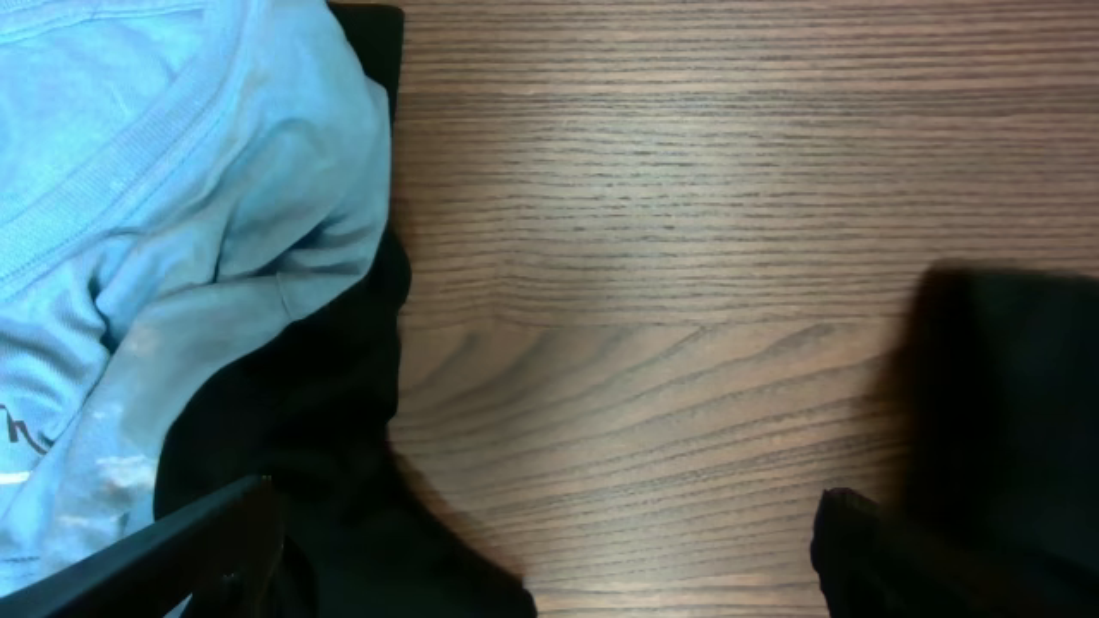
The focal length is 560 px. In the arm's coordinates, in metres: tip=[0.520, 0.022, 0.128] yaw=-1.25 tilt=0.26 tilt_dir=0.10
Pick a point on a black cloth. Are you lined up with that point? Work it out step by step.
Black cloth: pixel (979, 357)
Going straight down, the gripper lands at: (530, 330)
Gap right in the picture ≈ 0.190 m
Gap up in the picture ≈ -0.012 m
Picture right, in the arm's axes = (cos(yaw), sin(yaw)) = (cos(-1.25), sin(-1.25)) = (0.315, -0.949)
Picture up, in the arm's axes = (-sin(yaw), cos(yaw)) = (0.949, 0.315)
Move = gap right * picture right + gap up * picture up = 0.190 * (0.315, -0.949) + (-0.012) * (0.949, 0.315) = (0.048, -0.184) m
New position = tip + move = (0.520, 0.022) + (0.048, -0.184) = (0.568, -0.162) m
Length of the move = sqrt(0.048^2 + (-0.184)^2) = 0.190 m
Lined up (within 0.02 m)? 0.190 >= 0.02, so no
